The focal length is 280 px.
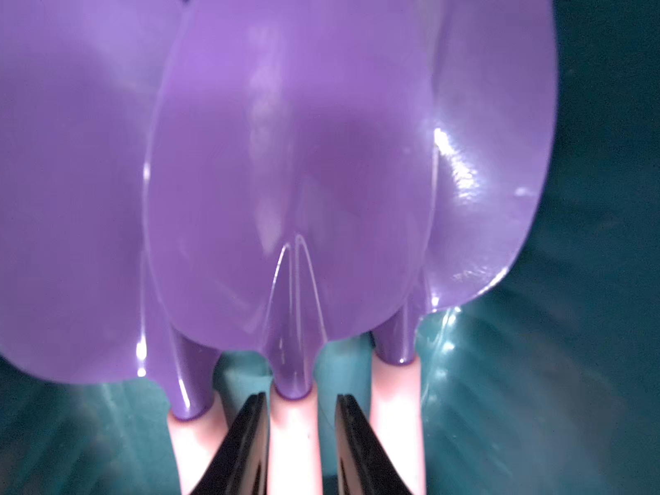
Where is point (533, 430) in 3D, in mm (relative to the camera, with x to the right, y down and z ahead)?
(67, 57, 98)

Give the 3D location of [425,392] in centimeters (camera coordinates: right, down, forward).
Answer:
(4.3, 6.3, 13.2)

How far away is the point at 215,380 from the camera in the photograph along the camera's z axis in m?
0.095

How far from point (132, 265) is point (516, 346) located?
122 millimetres

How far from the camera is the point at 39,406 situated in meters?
0.068

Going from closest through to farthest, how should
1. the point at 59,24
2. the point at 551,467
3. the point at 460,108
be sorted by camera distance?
the point at 59,24 → the point at 460,108 → the point at 551,467

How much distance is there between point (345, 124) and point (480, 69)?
0.103 feet

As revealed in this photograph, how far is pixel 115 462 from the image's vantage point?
97mm

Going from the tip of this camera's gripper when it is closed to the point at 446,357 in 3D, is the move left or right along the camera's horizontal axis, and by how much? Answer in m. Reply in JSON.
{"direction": "right", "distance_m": 0.057}

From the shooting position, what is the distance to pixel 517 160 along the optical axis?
7.5cm

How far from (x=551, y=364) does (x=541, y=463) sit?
3.2cm

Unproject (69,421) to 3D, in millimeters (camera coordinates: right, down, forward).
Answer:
(-80, 50, 78)

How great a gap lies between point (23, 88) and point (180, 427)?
0.271 ft

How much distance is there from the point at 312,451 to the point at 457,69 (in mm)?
99

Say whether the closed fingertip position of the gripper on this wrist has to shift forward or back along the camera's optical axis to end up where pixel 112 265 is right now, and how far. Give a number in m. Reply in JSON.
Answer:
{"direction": "back", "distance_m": 0.033}

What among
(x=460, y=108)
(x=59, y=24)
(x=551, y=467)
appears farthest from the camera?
(x=551, y=467)

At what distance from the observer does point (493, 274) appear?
0.094 meters

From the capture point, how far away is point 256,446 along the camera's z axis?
7.6 centimetres

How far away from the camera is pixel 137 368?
0.239 ft

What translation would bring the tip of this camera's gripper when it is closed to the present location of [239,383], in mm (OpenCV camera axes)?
(-25, -6, 3)

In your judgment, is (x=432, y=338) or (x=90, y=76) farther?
(x=432, y=338)

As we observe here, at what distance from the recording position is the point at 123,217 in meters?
0.059

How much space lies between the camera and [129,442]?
0.099 m

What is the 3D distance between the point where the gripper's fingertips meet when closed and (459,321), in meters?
0.068

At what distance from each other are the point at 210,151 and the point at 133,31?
0.077 ft

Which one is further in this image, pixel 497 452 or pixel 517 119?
pixel 497 452

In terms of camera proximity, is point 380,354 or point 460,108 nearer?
point 460,108
